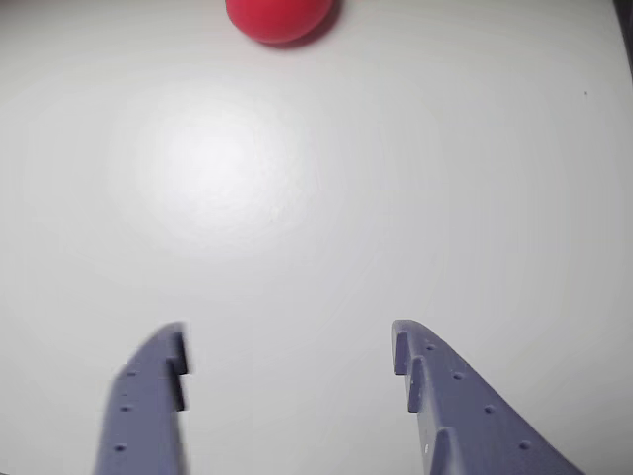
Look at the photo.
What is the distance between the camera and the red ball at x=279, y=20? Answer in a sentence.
Its depth is about 0.251m.
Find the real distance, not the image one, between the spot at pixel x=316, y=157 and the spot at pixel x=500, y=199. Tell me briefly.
Estimated: 0.104m.
